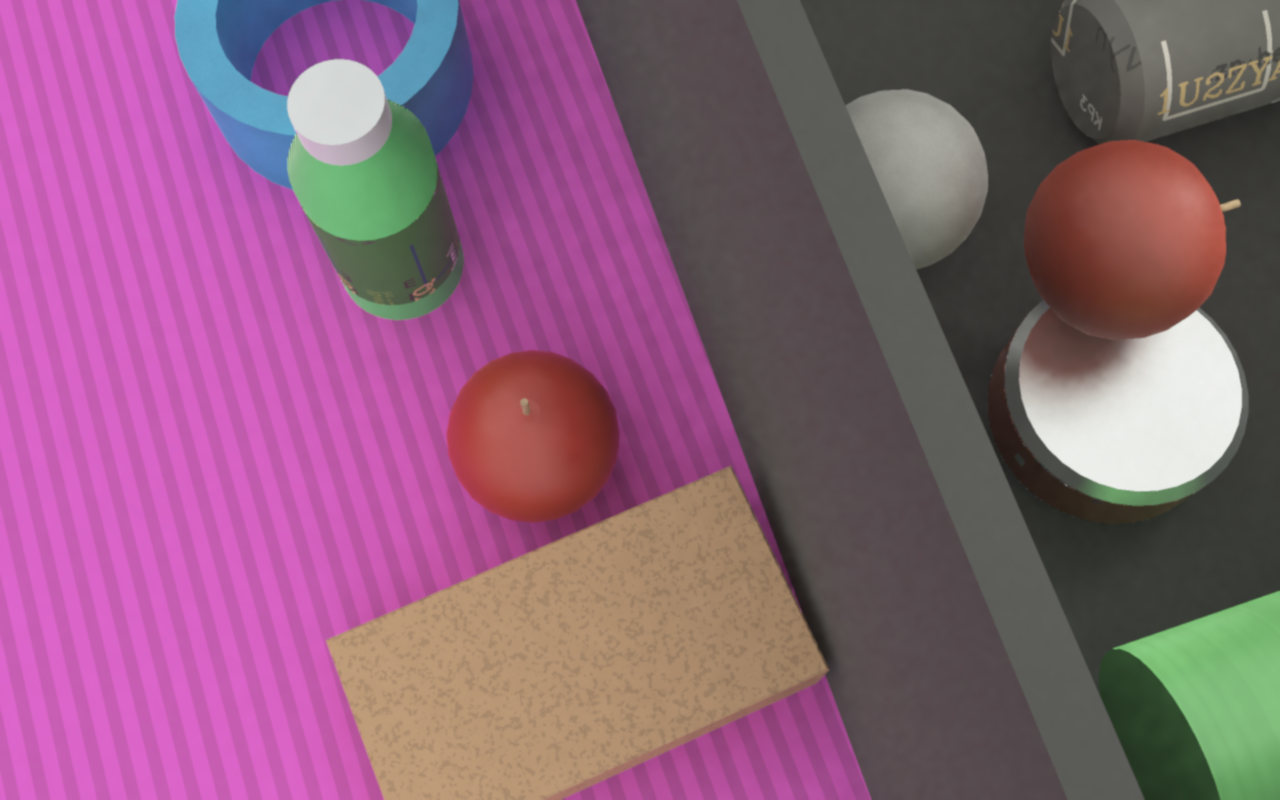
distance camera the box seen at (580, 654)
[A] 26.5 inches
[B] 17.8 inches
B

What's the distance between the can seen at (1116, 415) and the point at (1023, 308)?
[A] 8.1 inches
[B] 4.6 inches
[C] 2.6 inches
C

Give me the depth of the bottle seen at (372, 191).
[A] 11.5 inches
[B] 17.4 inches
B

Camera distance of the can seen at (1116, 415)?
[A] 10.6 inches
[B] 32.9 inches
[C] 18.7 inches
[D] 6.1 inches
C

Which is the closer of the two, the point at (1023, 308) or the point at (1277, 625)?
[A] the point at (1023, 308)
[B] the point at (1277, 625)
B

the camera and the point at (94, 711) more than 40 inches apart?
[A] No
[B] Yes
A

